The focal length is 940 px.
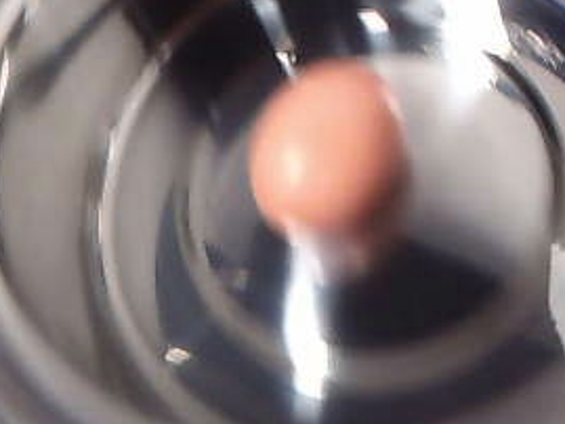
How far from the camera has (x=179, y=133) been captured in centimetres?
33.8

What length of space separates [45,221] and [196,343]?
0.069m

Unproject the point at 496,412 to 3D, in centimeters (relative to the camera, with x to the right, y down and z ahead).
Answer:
(4.7, 4.4, 21.8)

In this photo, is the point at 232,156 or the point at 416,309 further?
the point at 232,156

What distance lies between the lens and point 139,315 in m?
0.312

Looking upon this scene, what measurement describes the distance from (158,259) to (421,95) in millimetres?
116

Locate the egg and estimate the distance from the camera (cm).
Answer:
(328, 156), 28.5 cm

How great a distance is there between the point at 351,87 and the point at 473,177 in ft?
0.225

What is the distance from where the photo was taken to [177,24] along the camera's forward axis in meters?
0.321

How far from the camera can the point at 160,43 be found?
12.51 inches

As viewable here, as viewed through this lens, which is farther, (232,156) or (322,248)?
(232,156)

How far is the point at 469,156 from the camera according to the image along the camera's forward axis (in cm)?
34.1

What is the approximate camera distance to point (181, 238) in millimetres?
337

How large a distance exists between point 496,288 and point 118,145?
0.435ft

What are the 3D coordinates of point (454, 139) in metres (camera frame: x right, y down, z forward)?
(0.063, -0.026, 0.346)

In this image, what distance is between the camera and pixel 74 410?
0.759ft

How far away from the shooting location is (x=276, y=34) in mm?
343

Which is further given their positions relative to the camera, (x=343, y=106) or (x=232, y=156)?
(x=232, y=156)
